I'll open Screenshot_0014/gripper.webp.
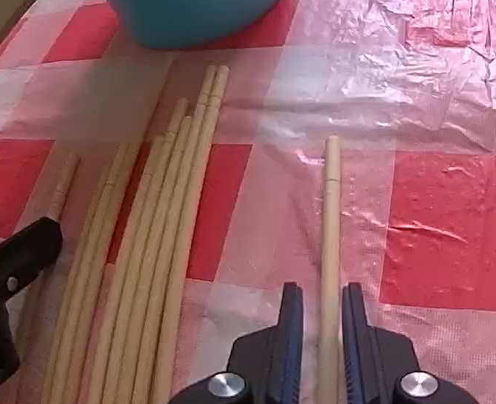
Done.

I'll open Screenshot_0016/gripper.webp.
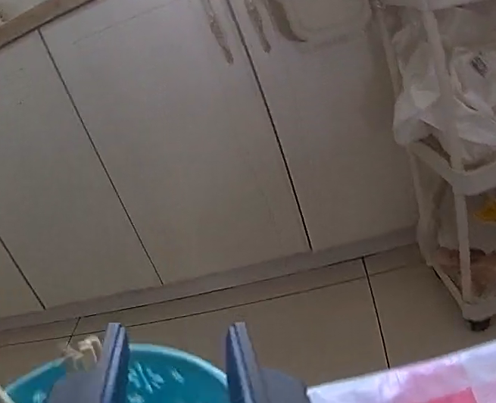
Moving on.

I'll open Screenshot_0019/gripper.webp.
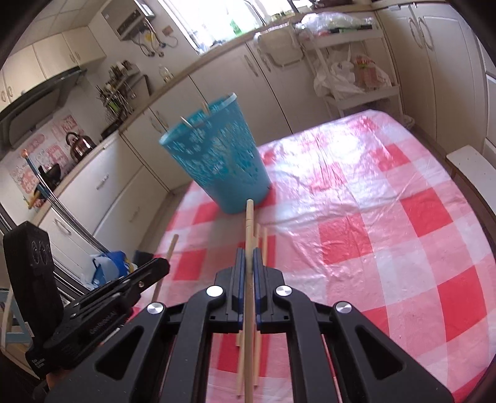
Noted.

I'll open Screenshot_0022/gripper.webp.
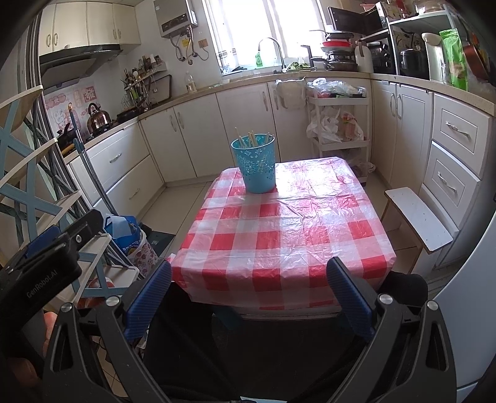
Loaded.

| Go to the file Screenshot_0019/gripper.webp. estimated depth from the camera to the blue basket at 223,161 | 24cm. |
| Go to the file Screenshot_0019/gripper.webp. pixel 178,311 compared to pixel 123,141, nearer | Pixel 178,311. |
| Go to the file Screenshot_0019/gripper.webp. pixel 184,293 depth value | 24cm. |
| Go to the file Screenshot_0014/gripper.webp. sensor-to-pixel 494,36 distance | 16cm. |
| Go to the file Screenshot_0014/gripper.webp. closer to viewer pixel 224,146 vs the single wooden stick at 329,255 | The single wooden stick at 329,255. |
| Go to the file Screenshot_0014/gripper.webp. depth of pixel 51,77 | 25cm. |
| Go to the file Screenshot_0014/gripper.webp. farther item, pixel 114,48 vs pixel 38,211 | Pixel 114,48. |
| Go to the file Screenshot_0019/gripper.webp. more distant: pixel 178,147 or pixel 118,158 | Pixel 118,158. |
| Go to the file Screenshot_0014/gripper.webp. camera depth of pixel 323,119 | 17cm. |
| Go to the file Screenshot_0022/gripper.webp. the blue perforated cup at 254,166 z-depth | 53cm. |
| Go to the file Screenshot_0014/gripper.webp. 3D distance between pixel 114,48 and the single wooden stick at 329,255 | 18cm. |
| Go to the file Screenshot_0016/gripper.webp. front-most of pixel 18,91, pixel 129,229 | Pixel 18,91. |
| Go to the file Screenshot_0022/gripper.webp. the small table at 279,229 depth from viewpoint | 45cm. |
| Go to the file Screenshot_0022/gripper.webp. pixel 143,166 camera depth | 143cm. |
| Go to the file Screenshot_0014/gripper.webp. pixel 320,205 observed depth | 15cm. |
